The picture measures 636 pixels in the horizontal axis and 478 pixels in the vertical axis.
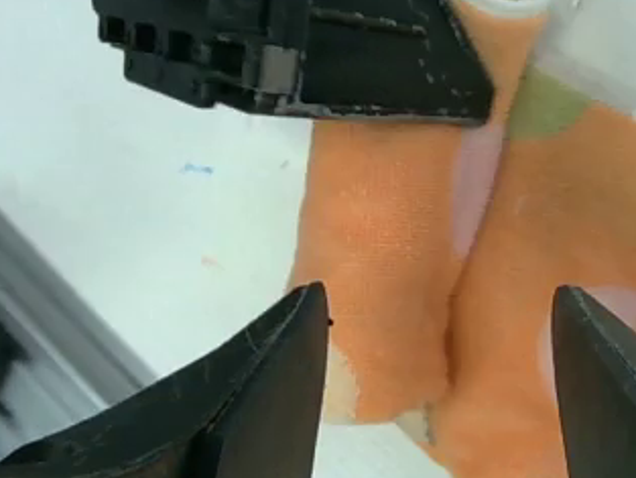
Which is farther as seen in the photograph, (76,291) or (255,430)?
(76,291)

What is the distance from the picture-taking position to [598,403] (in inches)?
4.15

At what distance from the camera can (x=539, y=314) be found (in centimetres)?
22.6

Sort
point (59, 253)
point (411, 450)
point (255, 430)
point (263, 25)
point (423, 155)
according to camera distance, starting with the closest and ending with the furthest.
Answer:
point (255, 430) < point (263, 25) < point (423, 155) < point (411, 450) < point (59, 253)

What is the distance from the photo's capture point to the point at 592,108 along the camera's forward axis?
8.39 inches

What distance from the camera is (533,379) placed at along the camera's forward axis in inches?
9.05

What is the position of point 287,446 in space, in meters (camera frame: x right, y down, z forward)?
(-0.004, 0.029, 0.116)

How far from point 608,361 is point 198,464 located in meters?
0.06

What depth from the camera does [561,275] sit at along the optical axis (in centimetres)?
22.1

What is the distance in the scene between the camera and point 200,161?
1.064 feet

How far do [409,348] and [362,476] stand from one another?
0.257 ft

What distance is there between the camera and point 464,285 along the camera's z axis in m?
0.24

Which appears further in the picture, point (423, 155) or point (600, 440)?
point (423, 155)

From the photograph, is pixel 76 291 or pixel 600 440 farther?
pixel 76 291

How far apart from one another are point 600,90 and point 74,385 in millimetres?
257

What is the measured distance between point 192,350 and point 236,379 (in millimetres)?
235

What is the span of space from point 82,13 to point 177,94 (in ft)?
0.67

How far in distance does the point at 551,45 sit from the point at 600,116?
0.04 meters

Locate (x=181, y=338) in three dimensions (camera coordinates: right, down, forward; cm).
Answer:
(-5.3, 4.0, 33.3)

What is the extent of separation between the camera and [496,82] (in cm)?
22.0

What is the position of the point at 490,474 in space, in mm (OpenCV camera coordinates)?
(53, 73, 243)

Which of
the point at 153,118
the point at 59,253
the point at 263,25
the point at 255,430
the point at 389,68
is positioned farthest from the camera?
the point at 59,253

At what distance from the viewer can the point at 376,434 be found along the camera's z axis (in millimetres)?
282
